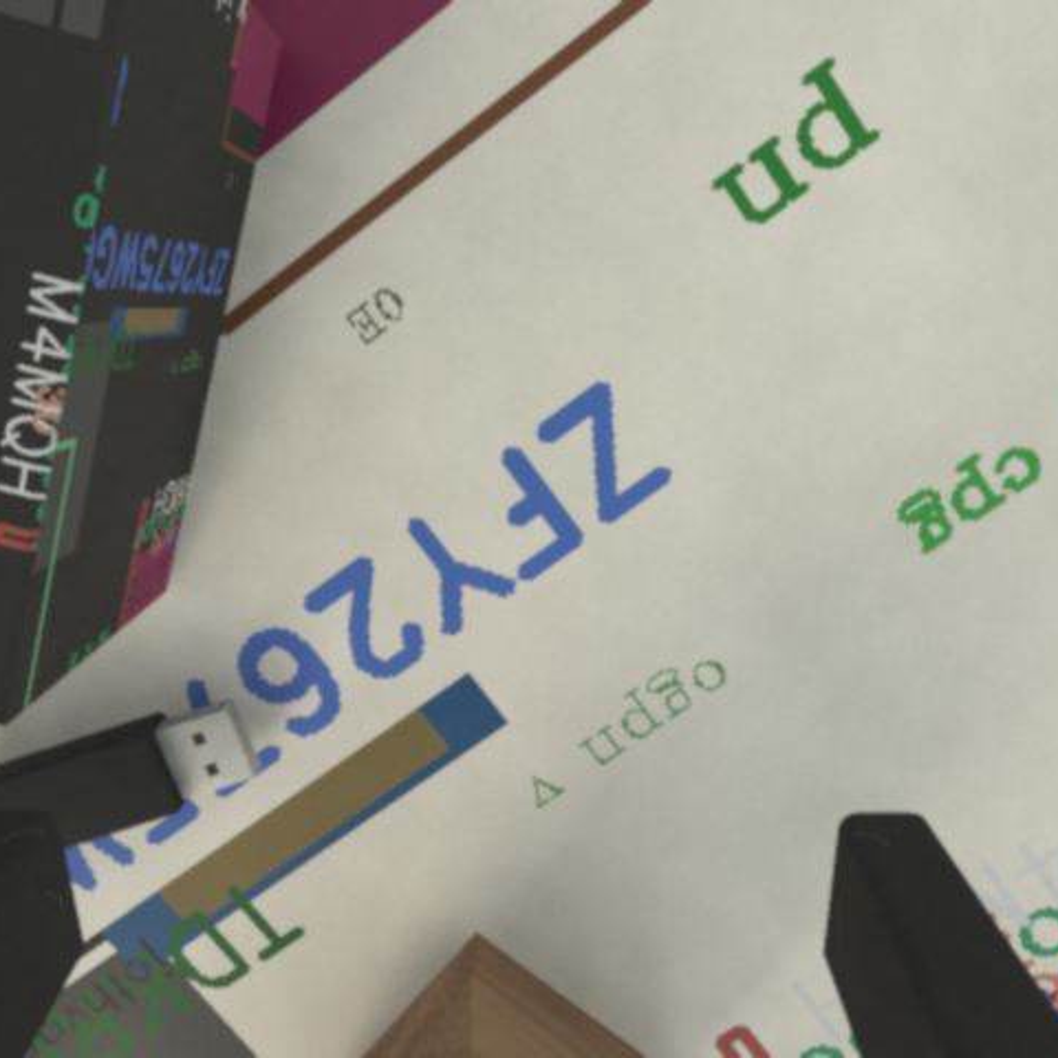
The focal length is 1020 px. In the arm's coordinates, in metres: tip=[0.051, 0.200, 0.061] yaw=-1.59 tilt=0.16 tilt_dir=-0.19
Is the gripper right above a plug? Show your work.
Plug: pixel (117, 774)
Spot straight below the gripper: (464, 711)
Error right in the image: about -0.052 m
Error up in the image: about -0.006 m
Image right, in the arm's axes = (cos(yaw), sin(yaw)) = (cos(-1.59), sin(-1.59)) = (-0.019, -1.000)
Image up, in the arm's axes = (-sin(yaw), cos(yaw)) = (1.000, -0.019)
Move = error right * image right + error up * image up = -0.052 * (-0.019, -1.000) + (-0.006) * (1.000, -0.019) = (-0.005, 0.052) m
New position = tip + move = (0.051, 0.200) + (-0.005, 0.052) = (0.046, 0.252) m
Length of the move = sqrt((-0.005)^2 + 0.052^2) = 0.052 m
Lined up (within 0.02 m)? 0.052 >= 0.02, so no
